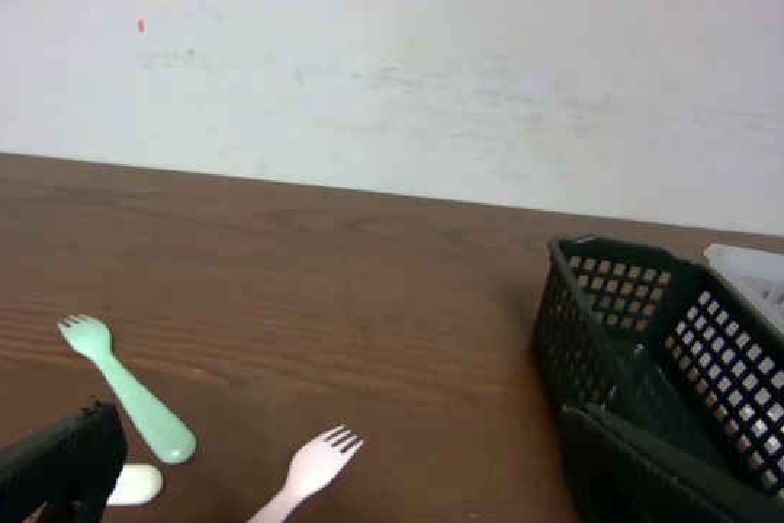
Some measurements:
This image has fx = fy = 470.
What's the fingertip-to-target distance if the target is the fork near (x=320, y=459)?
18.9 centimeters, roughly.
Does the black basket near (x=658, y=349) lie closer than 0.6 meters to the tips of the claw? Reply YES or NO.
YES
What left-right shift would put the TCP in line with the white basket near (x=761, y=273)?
About 34.5 centimeters to the right.
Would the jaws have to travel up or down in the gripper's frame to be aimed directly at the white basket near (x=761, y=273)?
Go down.
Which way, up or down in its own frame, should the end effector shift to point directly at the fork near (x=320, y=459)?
You'd move down.
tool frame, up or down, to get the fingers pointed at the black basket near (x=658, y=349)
Go down.
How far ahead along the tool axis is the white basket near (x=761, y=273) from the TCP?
26.7 centimeters more.
